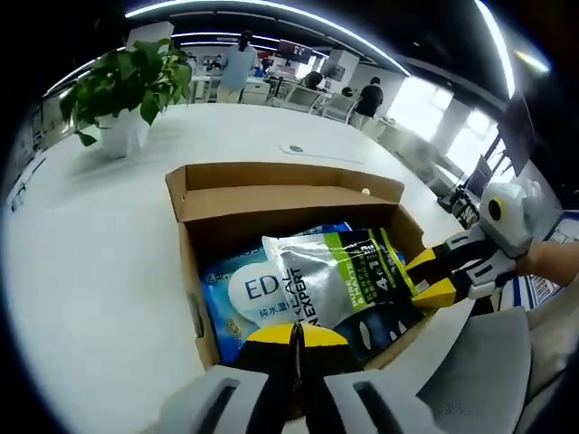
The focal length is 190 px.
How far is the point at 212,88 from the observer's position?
1.90 metres

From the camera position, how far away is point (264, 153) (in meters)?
0.44

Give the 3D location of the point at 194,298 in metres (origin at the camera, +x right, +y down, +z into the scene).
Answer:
(-0.065, 0.040, 0.103)

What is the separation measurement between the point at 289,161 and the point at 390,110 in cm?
529.7

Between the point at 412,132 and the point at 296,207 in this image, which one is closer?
the point at 296,207

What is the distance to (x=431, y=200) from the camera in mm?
654

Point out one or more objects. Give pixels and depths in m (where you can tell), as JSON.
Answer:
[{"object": "potted plant", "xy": [127, 86]}, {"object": "grey mesh chair", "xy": [479, 370]}, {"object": "open cardboard shoe box", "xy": [272, 174], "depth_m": 0.311}, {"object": "round white table", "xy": [90, 254]}, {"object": "blue wipes pack", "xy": [235, 294], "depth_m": 0.163}]

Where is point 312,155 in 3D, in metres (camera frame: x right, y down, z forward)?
(0.039, -0.226, 0.507)

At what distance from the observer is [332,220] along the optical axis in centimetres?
21.7

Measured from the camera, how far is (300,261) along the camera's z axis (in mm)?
146

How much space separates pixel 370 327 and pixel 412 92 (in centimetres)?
561.8

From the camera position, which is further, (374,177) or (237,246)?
(374,177)

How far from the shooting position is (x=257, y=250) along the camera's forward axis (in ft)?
0.60

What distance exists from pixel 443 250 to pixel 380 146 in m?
0.98

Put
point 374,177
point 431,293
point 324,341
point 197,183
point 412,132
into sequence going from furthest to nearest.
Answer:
1. point 412,132
2. point 374,177
3. point 197,183
4. point 431,293
5. point 324,341

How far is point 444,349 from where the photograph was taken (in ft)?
0.69

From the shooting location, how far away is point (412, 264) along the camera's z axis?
19.5 centimetres

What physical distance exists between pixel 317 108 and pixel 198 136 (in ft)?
10.44
